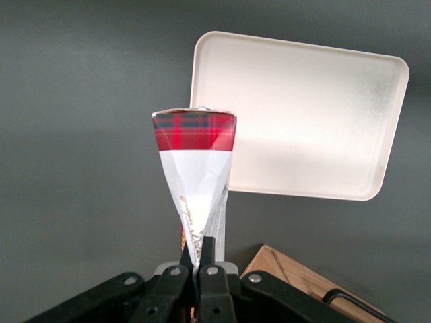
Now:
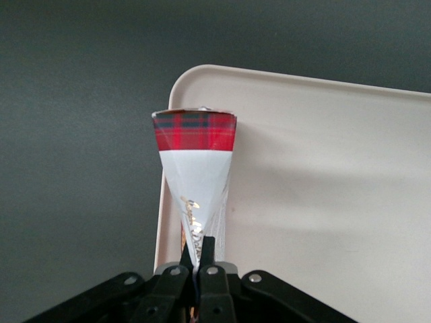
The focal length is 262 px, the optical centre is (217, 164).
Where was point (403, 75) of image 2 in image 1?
[323, 37]
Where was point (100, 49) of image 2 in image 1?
[154, 21]
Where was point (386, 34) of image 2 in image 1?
[314, 13]
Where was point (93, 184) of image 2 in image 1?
[151, 99]
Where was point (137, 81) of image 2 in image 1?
[175, 40]
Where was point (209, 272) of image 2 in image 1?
on the gripper
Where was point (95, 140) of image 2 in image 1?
[152, 74]
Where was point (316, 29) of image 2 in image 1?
[275, 10]
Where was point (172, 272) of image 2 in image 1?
on the gripper
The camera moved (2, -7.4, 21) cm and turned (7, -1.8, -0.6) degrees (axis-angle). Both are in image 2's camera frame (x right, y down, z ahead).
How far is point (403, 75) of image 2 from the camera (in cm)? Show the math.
Match in image 1: (323, 37)
Lens distortion: small
Corrected for the turn = (323, 37) rotated by (-7, 1.8, 0.6) degrees = (328, 74)
Parallax in x = 328 - 403 = -75 px
Pixels from centre = 328 - 217 = 111 px
Depth = (focal length * move right - pixels from centre * move ahead) / parallax = (262 * 2 - 111 * 21) / (-75) = (524 - 2331) / (-75) = -1807 / (-75) = 24.1 cm
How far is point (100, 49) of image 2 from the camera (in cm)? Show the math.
Match in image 1: (154, 21)
Lens distortion: small
Corrected for the turn = (154, 21) rotated by (-7, 1.8, 0.6) degrees = (167, 60)
Parallax in x = 167 - 100 = 67 px
Pixels from centre = 167 - 217 = -50 px
Depth = (focal length * move right - pixels from centre * move ahead) / parallax = (262 * 2 - (-50) * 21) / 67 = (524 - (-1050)) / 67 = 1574 / 67 = 23.5 cm
